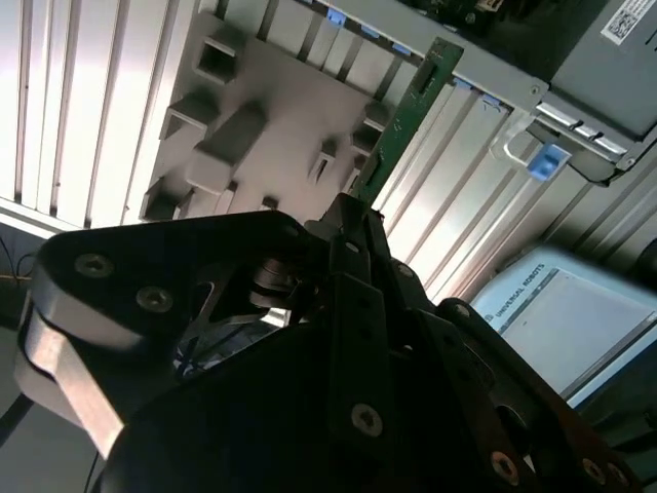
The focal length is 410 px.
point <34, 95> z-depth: 39.9 cm
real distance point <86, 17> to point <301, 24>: 19.3 cm
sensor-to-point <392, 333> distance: 11.1 cm
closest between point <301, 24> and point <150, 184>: point <301, 24>
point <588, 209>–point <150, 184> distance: 47.1 cm
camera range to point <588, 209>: 43.0 cm
